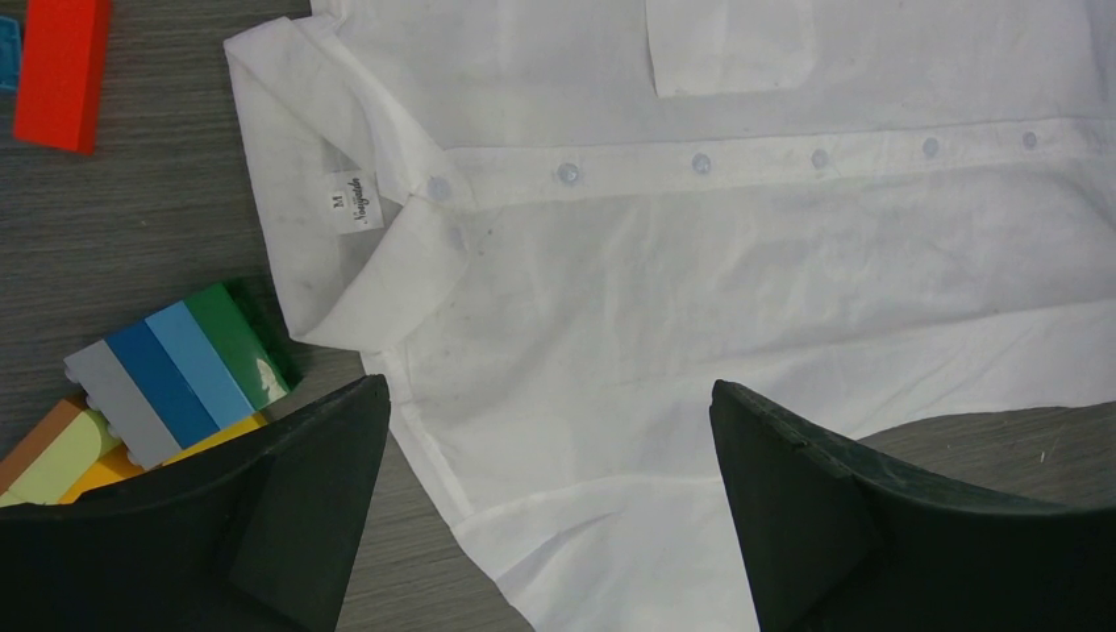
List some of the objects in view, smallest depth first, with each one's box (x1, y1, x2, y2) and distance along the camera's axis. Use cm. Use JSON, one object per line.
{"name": "red toy block", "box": [14, 0, 112, 154], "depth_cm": 25.9}
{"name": "colorful toy block", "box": [0, 398, 120, 504], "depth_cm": 26.2}
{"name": "colorful toy block", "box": [66, 283, 300, 469], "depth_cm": 27.0}
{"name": "white button-up shirt", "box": [226, 0, 1116, 632], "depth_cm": 33.0}

